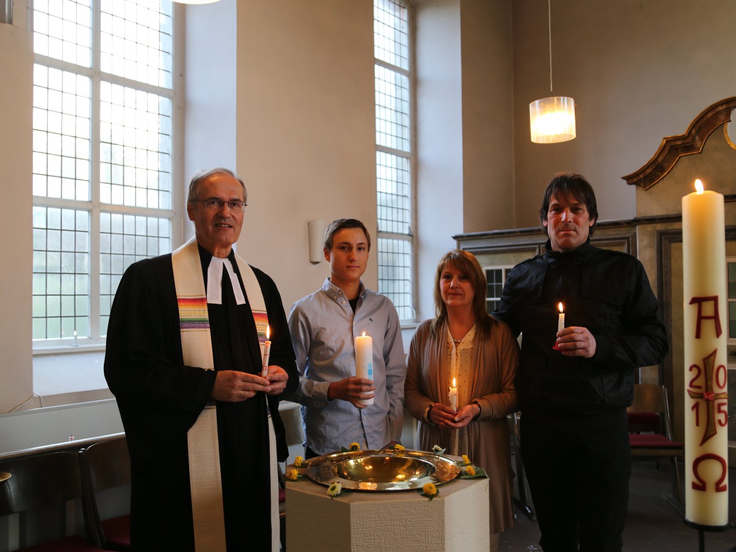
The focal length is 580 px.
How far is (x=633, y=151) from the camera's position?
7.13 metres

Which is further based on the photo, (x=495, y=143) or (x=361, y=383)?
(x=495, y=143)

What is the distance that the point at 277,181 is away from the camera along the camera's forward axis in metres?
5.10

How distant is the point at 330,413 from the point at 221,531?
59 cm

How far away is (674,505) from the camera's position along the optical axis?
13.8 ft

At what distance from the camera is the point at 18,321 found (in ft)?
11.2

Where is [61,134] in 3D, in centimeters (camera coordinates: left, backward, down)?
(231, -436, -107)

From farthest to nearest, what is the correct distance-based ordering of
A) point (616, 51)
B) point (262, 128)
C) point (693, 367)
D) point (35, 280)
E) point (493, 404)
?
point (616, 51), point (262, 128), point (35, 280), point (493, 404), point (693, 367)

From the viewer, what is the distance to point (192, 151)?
504 centimetres

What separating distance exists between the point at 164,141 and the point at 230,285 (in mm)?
3490

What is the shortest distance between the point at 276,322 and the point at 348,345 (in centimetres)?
33

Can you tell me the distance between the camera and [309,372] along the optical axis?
2.37 metres

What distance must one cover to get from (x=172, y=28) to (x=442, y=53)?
3.74 meters

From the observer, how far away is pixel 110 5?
15.4 feet

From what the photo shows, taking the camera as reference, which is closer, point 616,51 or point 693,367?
point 693,367

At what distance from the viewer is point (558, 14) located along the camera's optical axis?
7.74 metres

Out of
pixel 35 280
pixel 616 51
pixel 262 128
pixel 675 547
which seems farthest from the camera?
pixel 616 51

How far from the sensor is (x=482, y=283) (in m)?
2.33

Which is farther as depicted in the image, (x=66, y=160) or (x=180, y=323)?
(x=66, y=160)

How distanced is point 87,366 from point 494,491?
3.22 m

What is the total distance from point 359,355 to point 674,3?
7183mm

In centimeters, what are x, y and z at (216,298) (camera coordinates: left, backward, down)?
(51, -198, 8)

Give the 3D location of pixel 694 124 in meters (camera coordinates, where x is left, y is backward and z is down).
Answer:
(-3.01, -5.39, -1.39)
